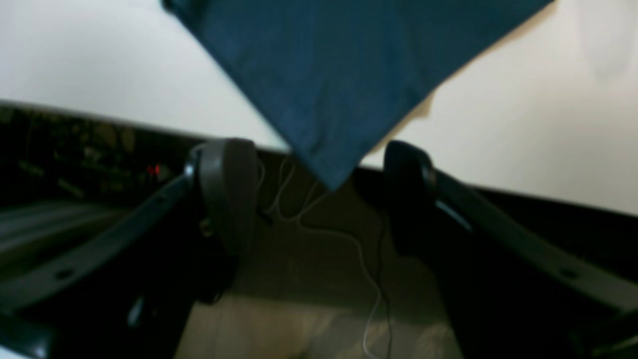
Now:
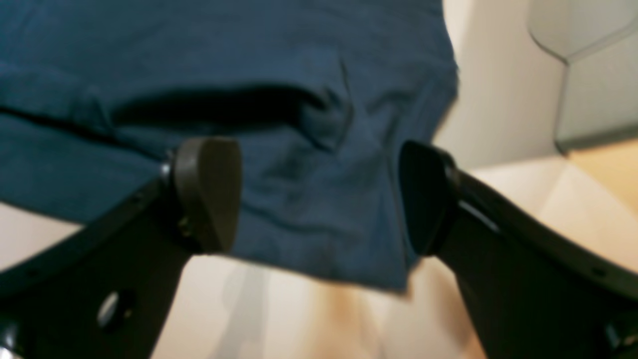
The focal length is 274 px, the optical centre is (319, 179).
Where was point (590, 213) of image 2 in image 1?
out of view
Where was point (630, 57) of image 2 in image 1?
out of view
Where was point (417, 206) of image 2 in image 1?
on the gripper
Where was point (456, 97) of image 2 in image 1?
out of view
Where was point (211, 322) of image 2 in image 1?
out of view
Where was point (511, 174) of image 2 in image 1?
out of view
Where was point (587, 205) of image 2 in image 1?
out of view
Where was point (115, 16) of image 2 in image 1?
out of view
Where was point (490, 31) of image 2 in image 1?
out of view
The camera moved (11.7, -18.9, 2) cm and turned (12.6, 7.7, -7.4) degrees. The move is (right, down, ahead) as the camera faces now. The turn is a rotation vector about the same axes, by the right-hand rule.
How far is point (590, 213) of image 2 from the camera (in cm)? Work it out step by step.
Match in image 1: out of view, so can't triangulate
Depth by eye ≈ 27.6 cm
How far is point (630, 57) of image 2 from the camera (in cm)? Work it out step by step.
Match in image 1: out of view, so can't triangulate
Depth by eye ≈ 22.0 cm
